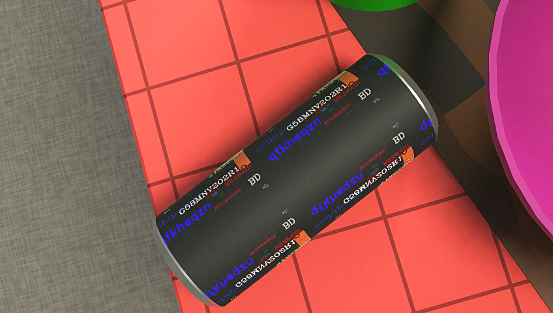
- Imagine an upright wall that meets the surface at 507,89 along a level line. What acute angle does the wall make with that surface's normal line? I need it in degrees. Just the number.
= 46
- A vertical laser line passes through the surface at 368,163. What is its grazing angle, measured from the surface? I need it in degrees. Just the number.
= 54
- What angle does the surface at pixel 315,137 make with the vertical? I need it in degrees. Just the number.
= 74
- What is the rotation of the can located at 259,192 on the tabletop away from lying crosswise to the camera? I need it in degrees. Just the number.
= 38
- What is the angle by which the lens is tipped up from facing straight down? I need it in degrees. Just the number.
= 6
